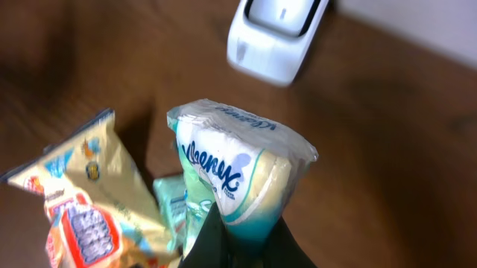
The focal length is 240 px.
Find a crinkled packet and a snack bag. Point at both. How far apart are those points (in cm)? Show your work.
Crinkled packet: at (109, 233), depth ~ 24.6 cm
Snack bag: at (169, 186), depth ~ 26.2 cm
Offset in the image plane ~ 7.3 cm
Depth offset = 26.2 - 24.6 = 1.6 cm
Total distance = sqrt(offset in the image plane**2 + depth offset**2) = sqrt(7.3**2 + 1.6**2) = 7.5 cm
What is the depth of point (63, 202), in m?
0.218
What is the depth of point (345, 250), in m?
0.267
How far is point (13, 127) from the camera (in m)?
0.304
